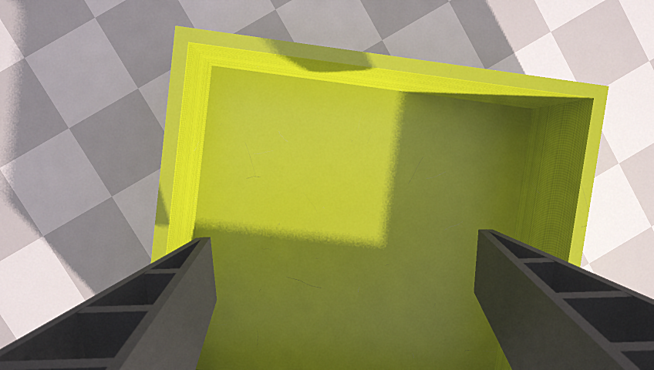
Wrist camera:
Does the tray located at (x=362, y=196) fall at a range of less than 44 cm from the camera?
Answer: yes
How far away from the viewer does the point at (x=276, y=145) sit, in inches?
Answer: 6.9 in
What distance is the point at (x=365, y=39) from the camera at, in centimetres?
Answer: 17.8 cm
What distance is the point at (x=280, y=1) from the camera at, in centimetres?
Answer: 17.5 cm
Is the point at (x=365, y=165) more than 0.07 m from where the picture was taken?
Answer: yes
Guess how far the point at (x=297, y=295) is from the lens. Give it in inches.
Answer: 7.1 in
